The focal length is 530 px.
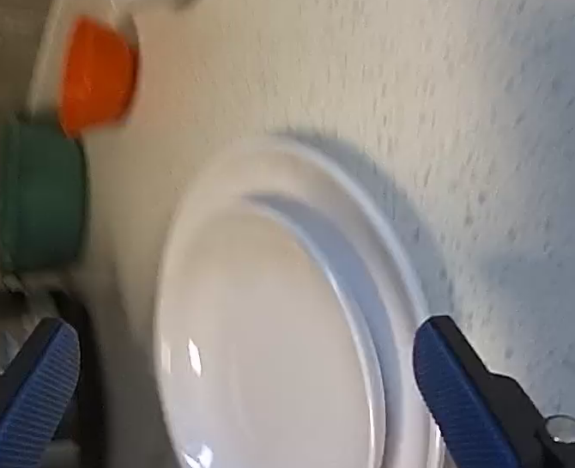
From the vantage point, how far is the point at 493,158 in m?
0.16

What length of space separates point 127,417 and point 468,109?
420 mm

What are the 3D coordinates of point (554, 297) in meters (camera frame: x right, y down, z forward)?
(0.078, 0.020, 0.140)

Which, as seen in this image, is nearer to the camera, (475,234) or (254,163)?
(475,234)

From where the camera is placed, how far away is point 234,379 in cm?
28.4

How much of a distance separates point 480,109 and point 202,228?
0.16 m

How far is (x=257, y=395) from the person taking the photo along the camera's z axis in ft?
0.87

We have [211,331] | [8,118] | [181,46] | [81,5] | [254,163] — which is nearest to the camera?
[254,163]

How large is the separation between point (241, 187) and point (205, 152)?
82mm

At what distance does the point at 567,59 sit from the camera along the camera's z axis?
131 mm

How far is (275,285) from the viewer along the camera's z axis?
9.86 inches

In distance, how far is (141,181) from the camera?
16.39 inches

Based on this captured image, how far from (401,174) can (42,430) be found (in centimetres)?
14.9

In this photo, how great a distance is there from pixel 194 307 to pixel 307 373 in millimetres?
90

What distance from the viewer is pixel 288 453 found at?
0.24 metres

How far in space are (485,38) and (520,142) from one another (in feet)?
0.12

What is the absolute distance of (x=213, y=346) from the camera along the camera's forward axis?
29.4 centimetres

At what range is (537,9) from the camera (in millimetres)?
142

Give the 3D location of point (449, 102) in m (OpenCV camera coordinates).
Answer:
(0.057, -0.044, 0.172)

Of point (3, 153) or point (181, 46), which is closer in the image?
point (181, 46)

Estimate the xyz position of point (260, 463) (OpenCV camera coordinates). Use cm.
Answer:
(-1.2, 12.2, 26.1)

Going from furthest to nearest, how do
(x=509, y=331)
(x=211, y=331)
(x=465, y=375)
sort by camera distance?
1. (x=211, y=331)
2. (x=509, y=331)
3. (x=465, y=375)

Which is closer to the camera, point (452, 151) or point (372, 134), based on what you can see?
point (452, 151)
